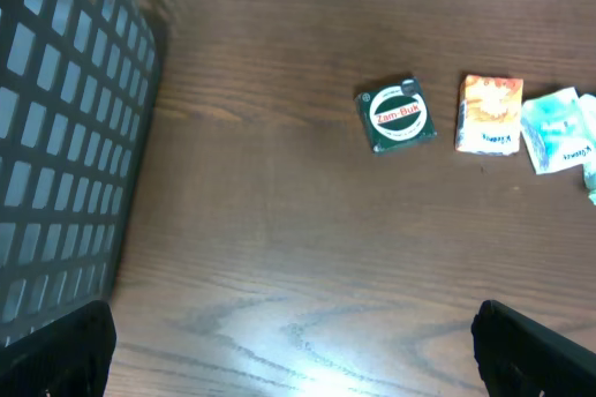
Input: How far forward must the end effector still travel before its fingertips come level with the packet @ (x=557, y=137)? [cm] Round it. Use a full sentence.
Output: To be level with the packet @ (x=557, y=137), the gripper must still advance 27cm.
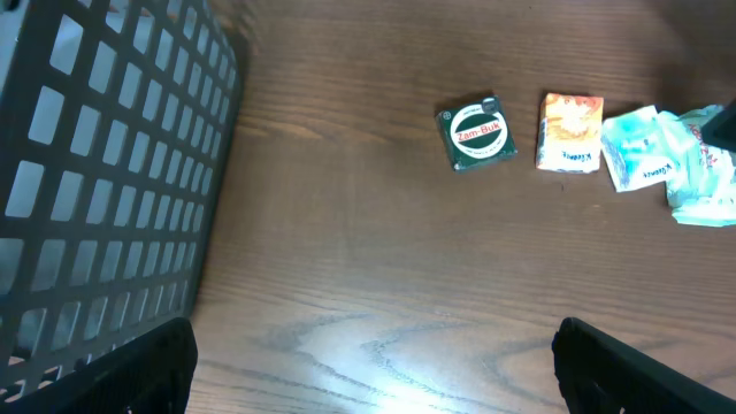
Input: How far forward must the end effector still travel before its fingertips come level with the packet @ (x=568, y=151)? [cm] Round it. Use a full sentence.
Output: To be level with the packet @ (x=568, y=151), the gripper must still advance 28cm.
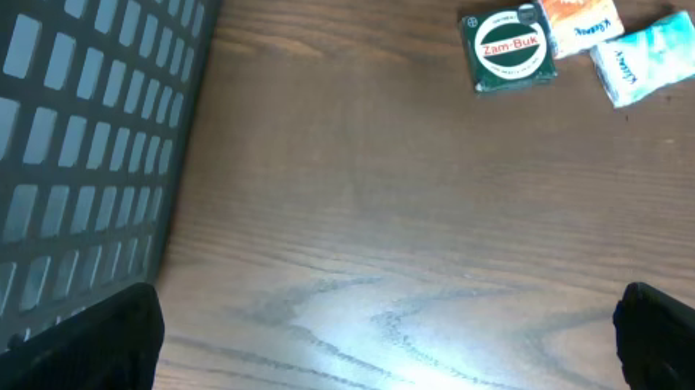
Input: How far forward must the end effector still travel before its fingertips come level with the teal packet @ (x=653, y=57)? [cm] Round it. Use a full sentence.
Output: To be level with the teal packet @ (x=653, y=57), the gripper must still advance 28cm.
